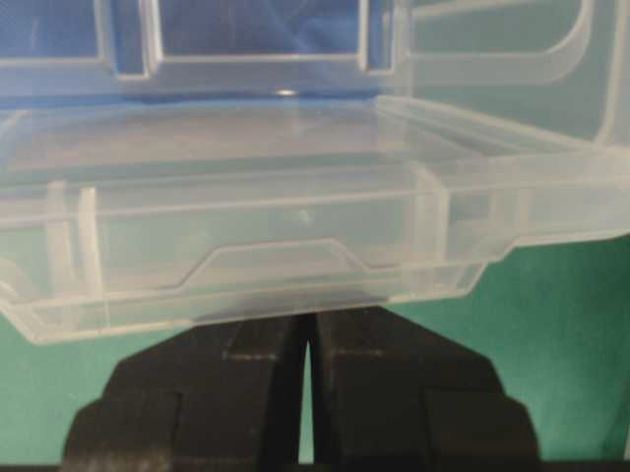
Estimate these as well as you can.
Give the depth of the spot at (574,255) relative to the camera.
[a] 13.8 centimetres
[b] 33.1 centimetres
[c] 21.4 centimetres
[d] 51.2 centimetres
b
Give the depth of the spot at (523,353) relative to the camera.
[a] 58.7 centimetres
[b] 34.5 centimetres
b
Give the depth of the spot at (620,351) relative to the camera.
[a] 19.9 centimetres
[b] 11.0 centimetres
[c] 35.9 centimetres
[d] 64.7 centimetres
c
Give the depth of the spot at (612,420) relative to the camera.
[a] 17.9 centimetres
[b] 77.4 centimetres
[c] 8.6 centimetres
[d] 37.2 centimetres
d
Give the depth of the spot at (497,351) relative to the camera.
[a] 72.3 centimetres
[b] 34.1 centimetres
b
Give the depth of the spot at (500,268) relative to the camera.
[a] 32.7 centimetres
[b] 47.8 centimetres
a
